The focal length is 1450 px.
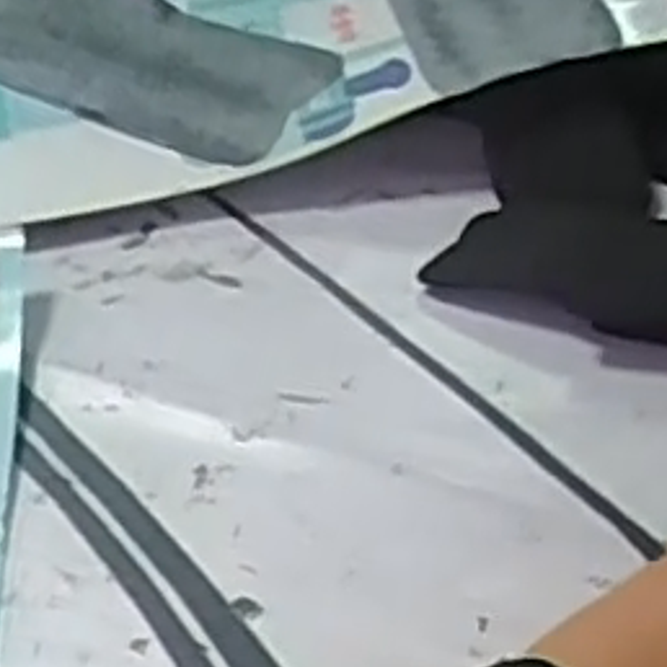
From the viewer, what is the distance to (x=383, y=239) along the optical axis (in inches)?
29.50

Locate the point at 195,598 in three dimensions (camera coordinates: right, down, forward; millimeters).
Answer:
(-52, 99, 537)

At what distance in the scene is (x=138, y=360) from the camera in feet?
2.209

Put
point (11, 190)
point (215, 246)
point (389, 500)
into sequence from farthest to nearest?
1. point (11, 190)
2. point (215, 246)
3. point (389, 500)

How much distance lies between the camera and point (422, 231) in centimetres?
74.3

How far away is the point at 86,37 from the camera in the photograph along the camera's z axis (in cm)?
87.5

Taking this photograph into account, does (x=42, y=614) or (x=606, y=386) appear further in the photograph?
(x=606, y=386)

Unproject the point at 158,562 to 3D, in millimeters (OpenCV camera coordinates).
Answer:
(-67, 88, 555)

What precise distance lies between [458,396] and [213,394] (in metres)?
0.108

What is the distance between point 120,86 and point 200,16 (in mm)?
76

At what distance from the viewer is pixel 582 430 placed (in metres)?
0.604

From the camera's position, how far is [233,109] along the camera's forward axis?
81.9 centimetres

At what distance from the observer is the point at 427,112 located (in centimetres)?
77.8

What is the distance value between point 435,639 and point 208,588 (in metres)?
0.090

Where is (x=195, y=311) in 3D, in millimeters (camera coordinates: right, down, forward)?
(-66, -10, 700)

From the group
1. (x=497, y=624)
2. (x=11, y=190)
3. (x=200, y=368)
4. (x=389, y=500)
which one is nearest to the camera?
(x=497, y=624)

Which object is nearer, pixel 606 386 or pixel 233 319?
pixel 606 386

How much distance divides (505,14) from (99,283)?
26.6 cm

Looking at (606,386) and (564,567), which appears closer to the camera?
(564,567)

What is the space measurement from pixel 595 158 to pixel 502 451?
0.722ft

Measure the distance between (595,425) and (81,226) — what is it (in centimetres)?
31.1

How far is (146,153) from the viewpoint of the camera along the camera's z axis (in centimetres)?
80.8

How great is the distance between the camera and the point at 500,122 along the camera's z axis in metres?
0.758
